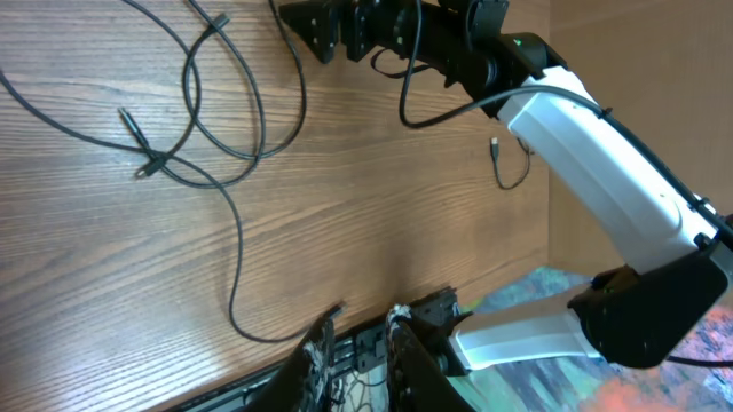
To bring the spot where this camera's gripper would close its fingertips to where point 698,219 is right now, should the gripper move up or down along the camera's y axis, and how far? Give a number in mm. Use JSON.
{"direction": "up", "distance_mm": 24}

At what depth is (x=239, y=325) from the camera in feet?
1.558

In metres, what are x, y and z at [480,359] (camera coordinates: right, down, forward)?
(0.137, 0.186, 0.449)

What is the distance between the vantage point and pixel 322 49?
416 mm

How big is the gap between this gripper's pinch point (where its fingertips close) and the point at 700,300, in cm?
28.5

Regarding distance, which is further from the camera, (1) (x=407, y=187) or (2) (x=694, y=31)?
(2) (x=694, y=31)

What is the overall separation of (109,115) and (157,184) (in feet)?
0.268

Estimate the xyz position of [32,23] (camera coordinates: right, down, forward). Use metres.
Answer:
(-0.300, -0.164, 0.331)

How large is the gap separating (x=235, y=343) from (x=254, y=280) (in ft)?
0.271

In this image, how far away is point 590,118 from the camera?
0.303 metres

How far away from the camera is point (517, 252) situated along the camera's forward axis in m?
0.878

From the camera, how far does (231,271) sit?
0.463 meters

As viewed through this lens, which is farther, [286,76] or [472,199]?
[472,199]

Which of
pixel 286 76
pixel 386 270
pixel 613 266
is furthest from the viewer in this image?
pixel 613 266

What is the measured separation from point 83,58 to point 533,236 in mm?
911

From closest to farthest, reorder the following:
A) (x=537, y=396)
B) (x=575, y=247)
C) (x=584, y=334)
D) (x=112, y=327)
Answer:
(x=584, y=334)
(x=112, y=327)
(x=575, y=247)
(x=537, y=396)

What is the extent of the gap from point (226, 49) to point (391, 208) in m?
0.333

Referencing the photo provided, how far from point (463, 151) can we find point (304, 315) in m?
0.424

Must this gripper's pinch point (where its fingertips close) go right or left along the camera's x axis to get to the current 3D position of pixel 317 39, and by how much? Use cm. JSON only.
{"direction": "left", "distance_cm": 5.5}

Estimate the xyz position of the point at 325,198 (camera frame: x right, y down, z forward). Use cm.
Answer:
(-6.0, -1.2, 53.8)

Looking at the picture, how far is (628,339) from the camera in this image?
11.75 inches

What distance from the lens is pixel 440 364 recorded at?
49.2 cm

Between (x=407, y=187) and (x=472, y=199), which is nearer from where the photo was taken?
(x=407, y=187)

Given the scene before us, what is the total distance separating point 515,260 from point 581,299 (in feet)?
1.856

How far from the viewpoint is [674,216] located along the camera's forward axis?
27.2 cm

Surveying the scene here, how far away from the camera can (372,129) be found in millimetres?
579

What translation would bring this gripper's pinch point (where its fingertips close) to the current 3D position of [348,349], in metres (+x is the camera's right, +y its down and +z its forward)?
(-0.028, 0.183, 0.469)
